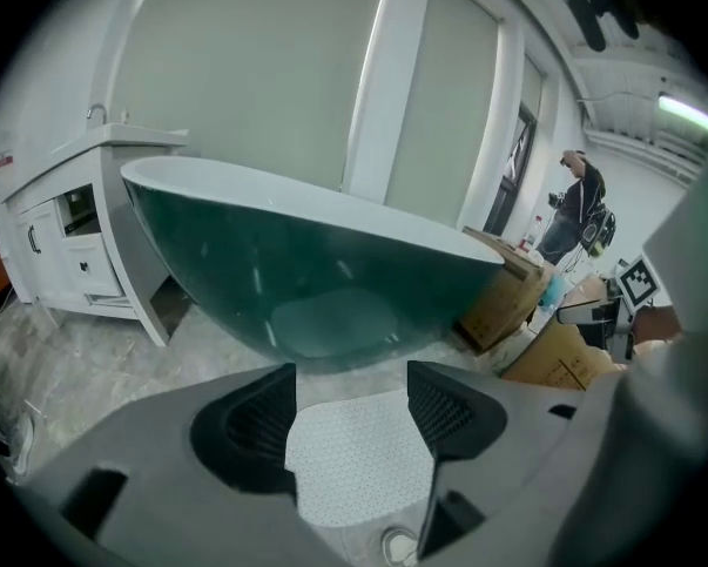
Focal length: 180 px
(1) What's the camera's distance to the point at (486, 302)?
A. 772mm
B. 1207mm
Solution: A
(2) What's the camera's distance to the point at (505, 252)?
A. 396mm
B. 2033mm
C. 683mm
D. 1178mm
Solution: C
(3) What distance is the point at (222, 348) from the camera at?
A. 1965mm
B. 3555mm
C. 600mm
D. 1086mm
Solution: C
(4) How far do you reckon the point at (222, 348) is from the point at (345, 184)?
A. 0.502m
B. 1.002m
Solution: B
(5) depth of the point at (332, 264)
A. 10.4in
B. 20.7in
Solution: A
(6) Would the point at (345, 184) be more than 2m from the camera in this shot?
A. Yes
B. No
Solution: B
